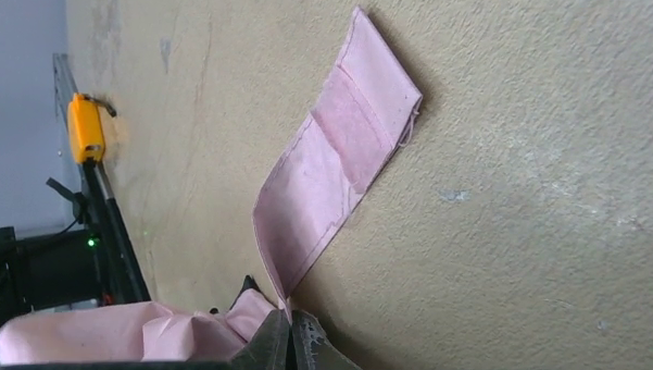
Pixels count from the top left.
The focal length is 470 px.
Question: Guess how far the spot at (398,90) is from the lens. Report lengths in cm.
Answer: That's 10.6 cm.

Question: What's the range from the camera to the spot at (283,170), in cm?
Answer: Depth: 15.0 cm.

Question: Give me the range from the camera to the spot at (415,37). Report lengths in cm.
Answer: Maybe 10.1 cm.

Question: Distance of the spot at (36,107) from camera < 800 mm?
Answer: Yes

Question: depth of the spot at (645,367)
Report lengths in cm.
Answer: Somewhere near 7.1 cm.

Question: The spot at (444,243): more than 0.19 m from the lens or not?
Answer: No

